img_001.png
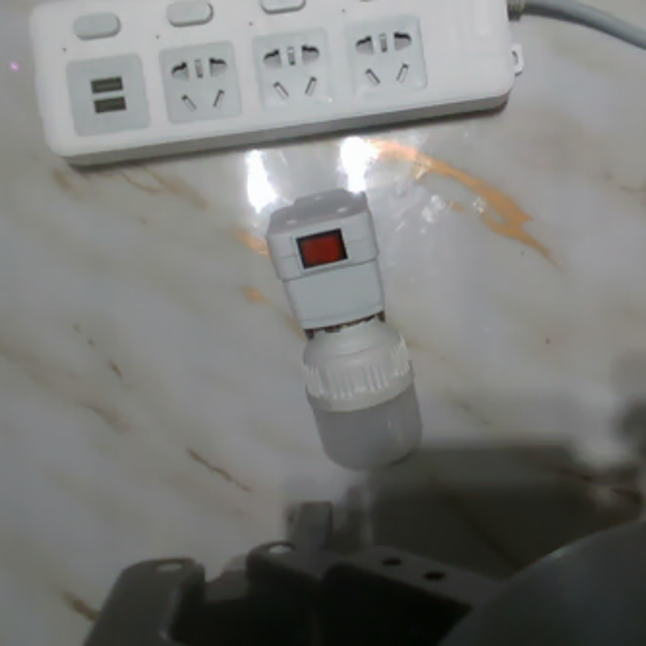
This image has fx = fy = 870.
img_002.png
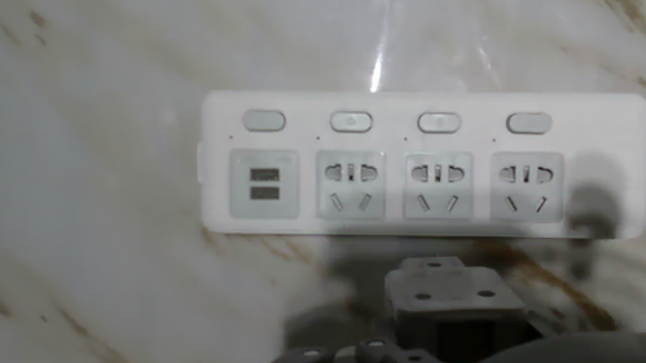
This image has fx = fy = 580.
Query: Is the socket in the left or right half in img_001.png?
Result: left
